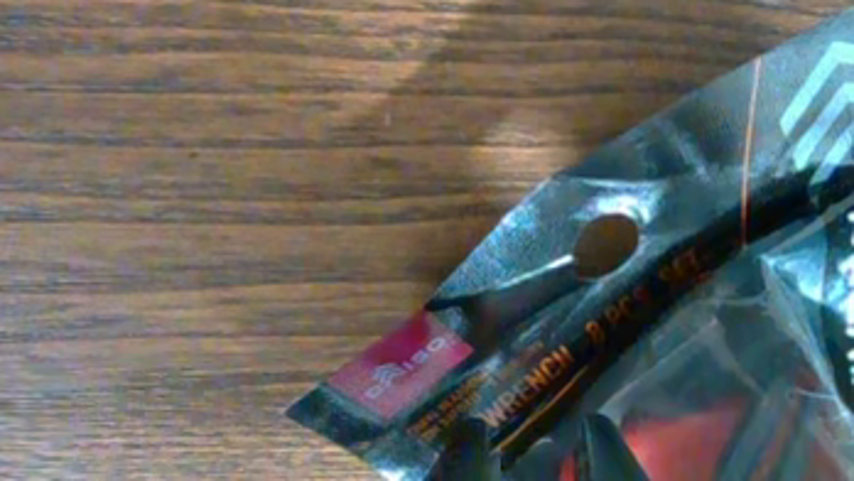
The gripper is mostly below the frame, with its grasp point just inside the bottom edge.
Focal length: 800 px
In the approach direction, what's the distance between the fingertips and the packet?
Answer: 1.2 centimeters
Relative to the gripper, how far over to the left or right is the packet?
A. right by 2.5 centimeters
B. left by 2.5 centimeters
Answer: A
